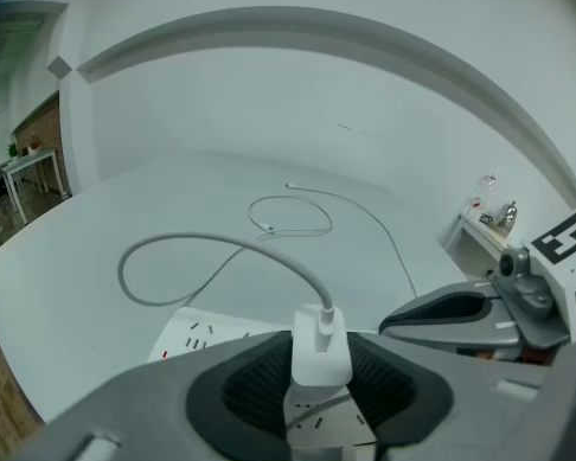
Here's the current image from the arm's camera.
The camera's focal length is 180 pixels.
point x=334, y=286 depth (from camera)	21.9 centimetres
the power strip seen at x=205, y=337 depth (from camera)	11.8 centimetres
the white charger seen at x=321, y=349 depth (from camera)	8.1 centimetres
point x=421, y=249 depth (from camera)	33.5 centimetres
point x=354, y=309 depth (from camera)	18.8 centimetres
